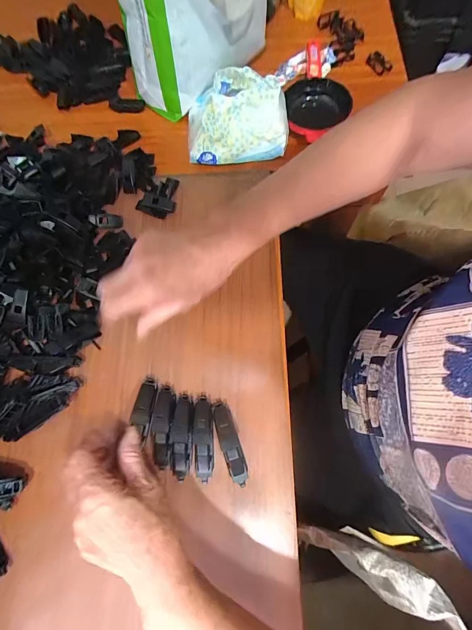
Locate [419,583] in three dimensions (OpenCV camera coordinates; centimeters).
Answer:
(20.1, 29.5, 35.4)

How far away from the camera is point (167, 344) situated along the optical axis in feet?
1.202

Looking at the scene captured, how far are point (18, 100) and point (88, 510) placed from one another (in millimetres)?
572

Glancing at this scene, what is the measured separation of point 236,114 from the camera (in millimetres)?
397

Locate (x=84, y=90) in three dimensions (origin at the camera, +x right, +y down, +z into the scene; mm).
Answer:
(-227, -336, 481)

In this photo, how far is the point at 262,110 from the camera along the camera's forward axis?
40.4cm

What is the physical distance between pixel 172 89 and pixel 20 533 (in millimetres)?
548

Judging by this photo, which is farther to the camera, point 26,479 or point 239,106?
point 239,106

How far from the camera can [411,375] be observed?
0.915ft

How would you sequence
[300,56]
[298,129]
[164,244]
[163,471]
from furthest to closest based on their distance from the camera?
[300,56]
[298,129]
[163,471]
[164,244]

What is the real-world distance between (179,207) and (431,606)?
538 mm

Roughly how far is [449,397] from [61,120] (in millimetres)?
602

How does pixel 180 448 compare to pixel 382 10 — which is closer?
pixel 180 448

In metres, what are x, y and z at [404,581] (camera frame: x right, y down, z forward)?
(0.185, 0.292, 0.353)

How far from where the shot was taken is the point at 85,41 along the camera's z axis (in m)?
0.510

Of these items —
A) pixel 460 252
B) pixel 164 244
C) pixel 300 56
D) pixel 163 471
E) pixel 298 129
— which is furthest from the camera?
pixel 460 252

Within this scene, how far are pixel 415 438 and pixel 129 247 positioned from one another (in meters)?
0.366

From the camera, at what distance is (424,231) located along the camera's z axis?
0.627 metres

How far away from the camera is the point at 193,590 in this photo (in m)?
0.228

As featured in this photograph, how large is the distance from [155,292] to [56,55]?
1.569ft

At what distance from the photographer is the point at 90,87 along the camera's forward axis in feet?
1.577

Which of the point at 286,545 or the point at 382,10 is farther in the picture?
the point at 382,10

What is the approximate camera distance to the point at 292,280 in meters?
0.631
